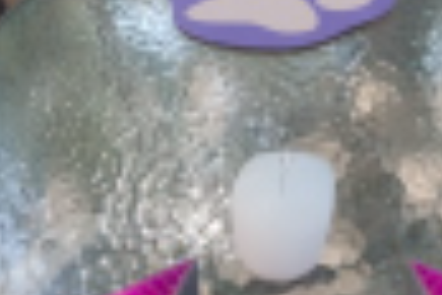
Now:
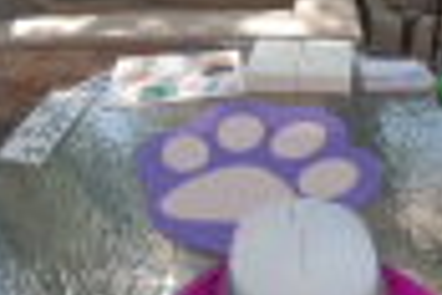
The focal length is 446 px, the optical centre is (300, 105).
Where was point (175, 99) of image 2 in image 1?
out of view
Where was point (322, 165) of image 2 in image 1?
out of view
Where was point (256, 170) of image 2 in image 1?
out of view
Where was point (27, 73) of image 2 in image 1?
out of view
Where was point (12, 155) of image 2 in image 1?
out of view
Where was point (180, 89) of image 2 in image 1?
out of view
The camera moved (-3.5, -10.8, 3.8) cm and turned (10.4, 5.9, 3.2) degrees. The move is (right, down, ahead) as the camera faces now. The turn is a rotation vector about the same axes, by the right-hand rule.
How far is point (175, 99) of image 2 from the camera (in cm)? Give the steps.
Match in image 1: out of view, so can't triangulate
Estimated depth ≈ 61.7 cm
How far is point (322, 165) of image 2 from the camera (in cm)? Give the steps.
Match in image 1: out of view, so can't triangulate
Estimated depth ≈ 49.1 cm
